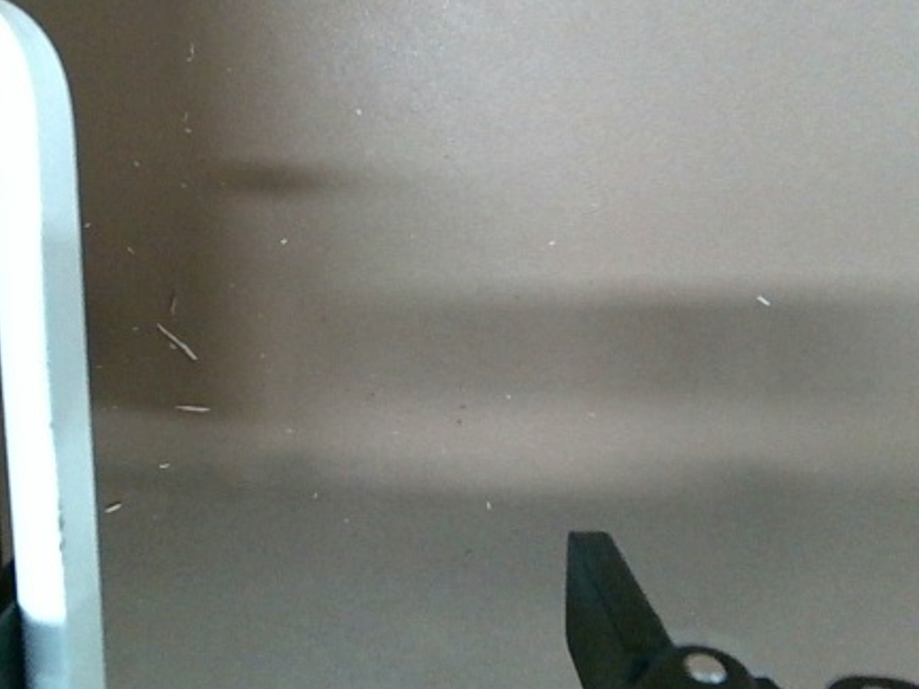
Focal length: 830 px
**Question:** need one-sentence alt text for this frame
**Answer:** A black gripper part in front of a mostly bare grey-brown surface flecked with debris, with a rounded white and grey object along the left edge.

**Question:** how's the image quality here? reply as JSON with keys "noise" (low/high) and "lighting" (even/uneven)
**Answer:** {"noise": "high", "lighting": "uneven"}

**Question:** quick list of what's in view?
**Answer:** grey-brown surface, pale debris bits, rounded white/grey edge piece, black gripper part

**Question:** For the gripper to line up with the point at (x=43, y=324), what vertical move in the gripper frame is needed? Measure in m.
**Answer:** up 0.056

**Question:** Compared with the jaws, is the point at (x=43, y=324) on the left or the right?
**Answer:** left

